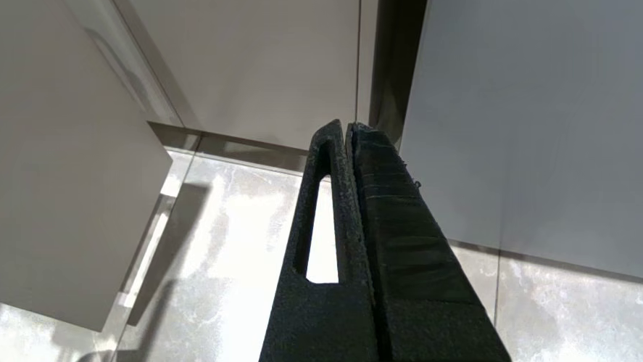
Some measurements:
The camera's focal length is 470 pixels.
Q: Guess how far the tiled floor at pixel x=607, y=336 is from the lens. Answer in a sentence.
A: The camera is separated from the tiled floor at pixel x=607, y=336 by 819mm.
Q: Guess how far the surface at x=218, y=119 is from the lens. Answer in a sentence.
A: The camera is separated from the surface at x=218, y=119 by 813mm.
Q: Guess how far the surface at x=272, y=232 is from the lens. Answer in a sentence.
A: The camera is separated from the surface at x=272, y=232 by 855mm.
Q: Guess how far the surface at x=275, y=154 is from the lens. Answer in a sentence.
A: The camera is separated from the surface at x=275, y=154 by 909mm.
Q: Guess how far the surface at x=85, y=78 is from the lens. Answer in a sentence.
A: The camera is separated from the surface at x=85, y=78 by 560mm.
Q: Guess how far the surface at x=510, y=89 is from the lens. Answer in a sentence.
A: The camera is separated from the surface at x=510, y=89 by 439mm.
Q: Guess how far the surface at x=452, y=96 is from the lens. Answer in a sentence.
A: The surface at x=452, y=96 lies at roughly 470mm from the camera.
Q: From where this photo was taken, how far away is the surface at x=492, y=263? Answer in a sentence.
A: Judging by eye, the surface at x=492, y=263 is 873mm from the camera.
